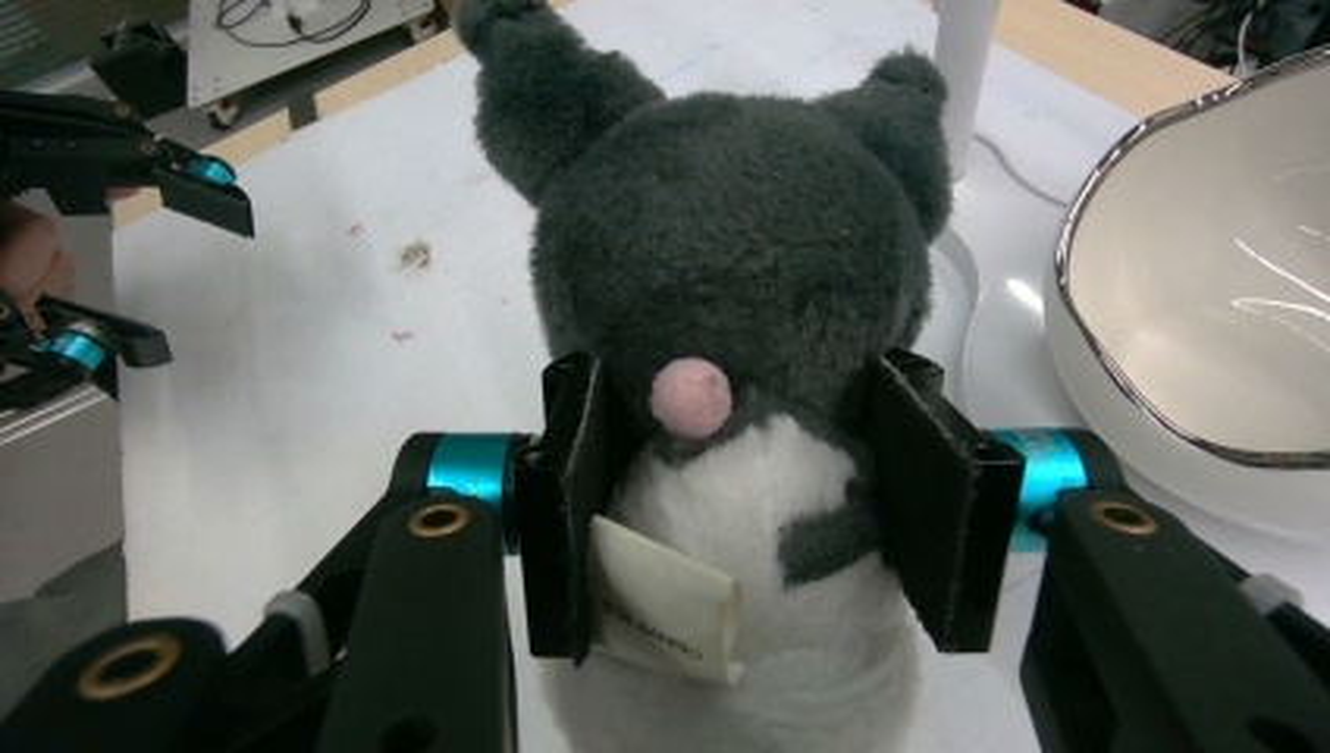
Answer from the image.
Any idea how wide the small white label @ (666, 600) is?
around 1.8 centimetres
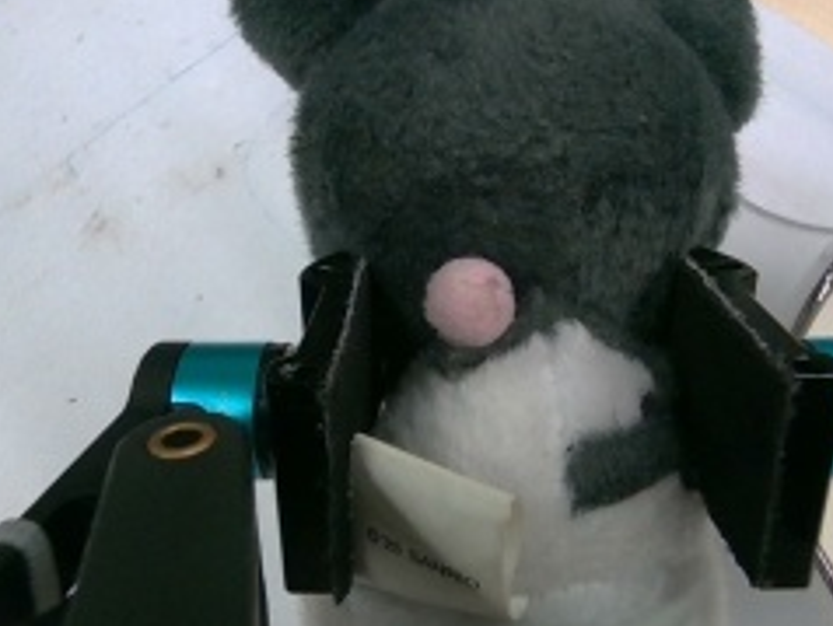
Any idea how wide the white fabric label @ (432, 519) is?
around 1.8 centimetres
